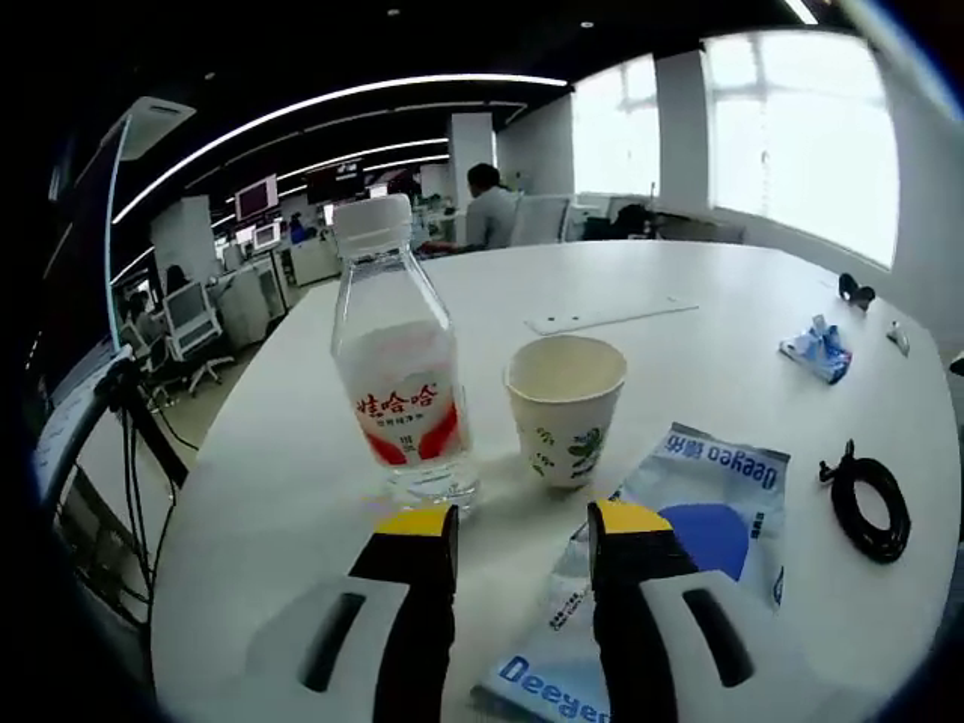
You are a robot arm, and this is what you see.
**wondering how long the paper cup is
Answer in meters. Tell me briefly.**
Maybe 0.088 m.

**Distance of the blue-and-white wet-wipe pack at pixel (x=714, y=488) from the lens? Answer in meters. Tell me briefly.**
Roughly 0.170 m from the viewpoint.

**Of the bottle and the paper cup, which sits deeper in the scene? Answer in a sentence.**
The paper cup is farther.

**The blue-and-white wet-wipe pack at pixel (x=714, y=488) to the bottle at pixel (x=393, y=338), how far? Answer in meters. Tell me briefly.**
Straight line: 0.207 m.

